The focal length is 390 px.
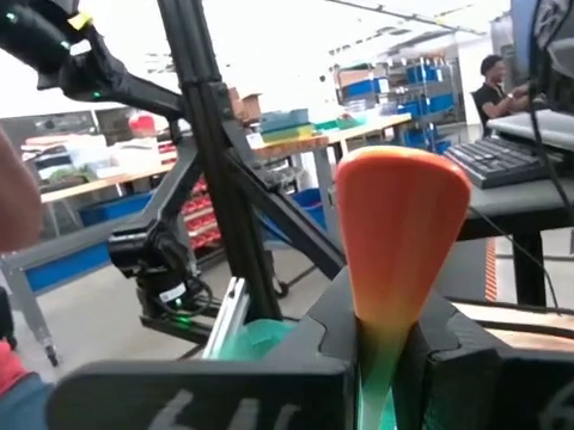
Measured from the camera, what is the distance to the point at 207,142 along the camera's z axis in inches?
14.30

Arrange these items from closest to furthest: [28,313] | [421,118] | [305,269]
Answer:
1. [28,313]
2. [305,269]
3. [421,118]

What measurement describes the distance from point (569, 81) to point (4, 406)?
76.5cm

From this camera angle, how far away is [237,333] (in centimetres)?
37.9

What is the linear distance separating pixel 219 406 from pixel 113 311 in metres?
3.096

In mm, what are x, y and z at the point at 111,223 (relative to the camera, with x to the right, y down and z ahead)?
(-1088, 57, 2542)

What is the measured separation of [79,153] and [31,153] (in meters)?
0.319

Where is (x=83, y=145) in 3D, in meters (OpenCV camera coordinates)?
(-1.290, -0.446, 2.600)

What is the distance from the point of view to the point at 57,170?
254.7 centimetres

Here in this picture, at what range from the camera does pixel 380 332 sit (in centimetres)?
7.3

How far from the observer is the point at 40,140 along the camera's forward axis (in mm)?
2727

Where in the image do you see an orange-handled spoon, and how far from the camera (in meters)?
[400,227], 0.060 meters

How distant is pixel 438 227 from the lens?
0.191 ft

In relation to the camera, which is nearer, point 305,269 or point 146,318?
point 146,318

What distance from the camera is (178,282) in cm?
59.5

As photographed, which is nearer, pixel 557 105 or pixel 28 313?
pixel 557 105

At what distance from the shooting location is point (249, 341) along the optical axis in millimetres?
376

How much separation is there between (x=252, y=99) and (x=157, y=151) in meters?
0.925
